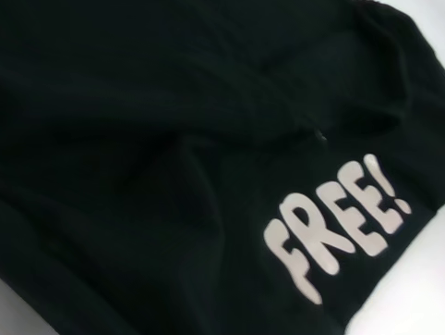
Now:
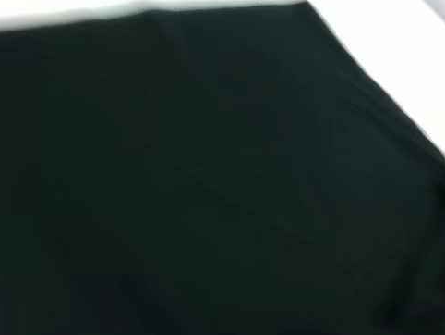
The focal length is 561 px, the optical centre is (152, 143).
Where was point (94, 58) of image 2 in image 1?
out of view
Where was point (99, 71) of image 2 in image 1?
out of view
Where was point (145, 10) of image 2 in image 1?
out of view
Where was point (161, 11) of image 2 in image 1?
out of view
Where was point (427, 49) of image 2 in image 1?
out of view
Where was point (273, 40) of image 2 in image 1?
out of view
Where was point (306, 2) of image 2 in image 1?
out of view
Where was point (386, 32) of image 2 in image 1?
out of view
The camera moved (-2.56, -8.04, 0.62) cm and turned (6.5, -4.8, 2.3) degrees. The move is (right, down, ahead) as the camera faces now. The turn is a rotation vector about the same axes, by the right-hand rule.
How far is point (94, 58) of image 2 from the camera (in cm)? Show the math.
In image 1: out of view, so can't triangulate
Depth ≈ 38.3 cm
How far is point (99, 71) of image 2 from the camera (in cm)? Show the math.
In image 1: out of view, so can't triangulate
Depth ≈ 37.7 cm
